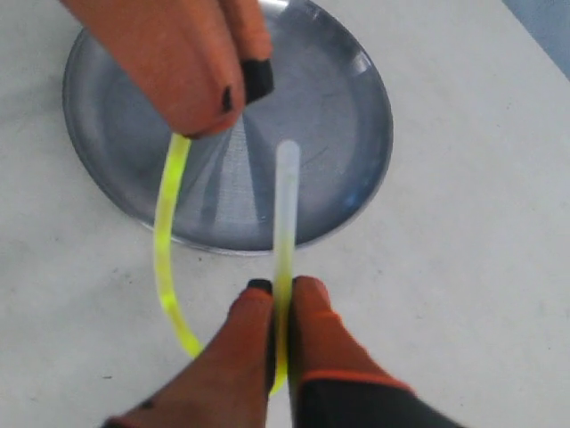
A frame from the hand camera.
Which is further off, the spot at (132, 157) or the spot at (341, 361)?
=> The spot at (132, 157).
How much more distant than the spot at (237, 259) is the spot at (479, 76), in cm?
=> About 13 cm.
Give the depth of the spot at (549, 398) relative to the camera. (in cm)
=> About 34 cm.
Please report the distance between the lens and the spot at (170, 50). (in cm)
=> About 9 cm.
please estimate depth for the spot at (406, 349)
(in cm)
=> About 32 cm.
